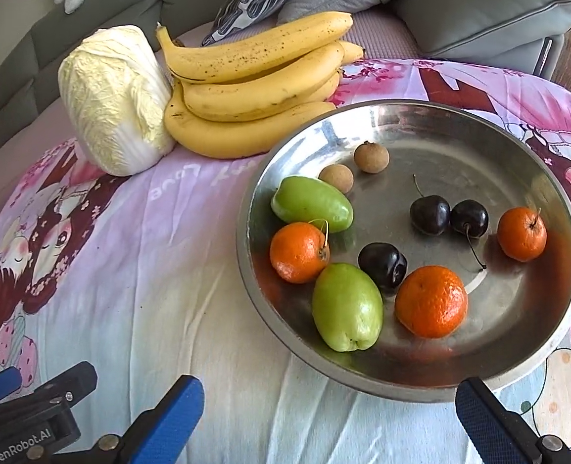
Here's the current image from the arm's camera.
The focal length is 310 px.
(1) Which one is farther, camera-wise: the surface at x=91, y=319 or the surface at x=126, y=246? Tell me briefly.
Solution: the surface at x=126, y=246
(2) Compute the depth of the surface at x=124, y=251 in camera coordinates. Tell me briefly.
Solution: I'd estimate 25.6cm.
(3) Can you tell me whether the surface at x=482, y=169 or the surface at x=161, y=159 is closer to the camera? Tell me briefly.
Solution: The closer one is the surface at x=482, y=169.
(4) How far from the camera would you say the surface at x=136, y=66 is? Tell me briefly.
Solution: Estimated at 22.3cm.
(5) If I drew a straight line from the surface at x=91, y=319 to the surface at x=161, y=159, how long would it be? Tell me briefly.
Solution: They're about 19.1cm apart.
